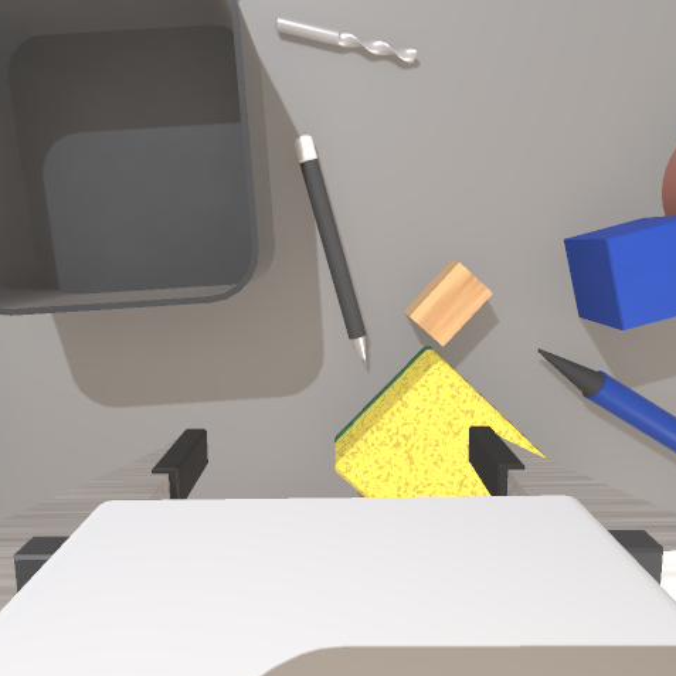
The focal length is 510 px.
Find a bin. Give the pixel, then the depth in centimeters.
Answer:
(101, 135), 23.1 centimeters

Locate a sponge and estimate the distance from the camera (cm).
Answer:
[420, 434], 22.7 cm

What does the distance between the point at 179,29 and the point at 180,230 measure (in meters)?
0.089

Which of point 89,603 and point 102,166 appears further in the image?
point 102,166

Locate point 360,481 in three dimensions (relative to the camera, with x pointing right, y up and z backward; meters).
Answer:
(0.010, -0.064, -0.231)

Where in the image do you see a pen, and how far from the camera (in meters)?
(330,243), 0.237 meters

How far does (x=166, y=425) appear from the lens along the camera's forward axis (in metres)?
0.261

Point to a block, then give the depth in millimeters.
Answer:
[448, 302], 234 millimeters

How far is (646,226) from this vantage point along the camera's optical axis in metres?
0.213

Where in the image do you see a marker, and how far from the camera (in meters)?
(649,418), 0.248 meters

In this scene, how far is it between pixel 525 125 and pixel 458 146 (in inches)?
1.28

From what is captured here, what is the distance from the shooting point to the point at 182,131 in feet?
0.759

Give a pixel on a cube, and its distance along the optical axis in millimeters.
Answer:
(641, 271), 210 millimeters

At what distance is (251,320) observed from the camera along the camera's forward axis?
252 mm

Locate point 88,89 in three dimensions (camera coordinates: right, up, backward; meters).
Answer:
(-0.113, 0.113, -0.227)

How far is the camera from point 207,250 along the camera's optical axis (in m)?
0.242

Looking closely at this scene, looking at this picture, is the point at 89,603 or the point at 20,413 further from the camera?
the point at 20,413

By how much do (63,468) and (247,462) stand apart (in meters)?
0.094

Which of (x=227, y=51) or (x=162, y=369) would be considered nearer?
(x=227, y=51)

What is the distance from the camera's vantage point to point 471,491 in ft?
0.763

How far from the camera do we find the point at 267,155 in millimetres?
234

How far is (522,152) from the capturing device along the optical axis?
23.8cm

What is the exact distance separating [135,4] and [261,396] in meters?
0.179
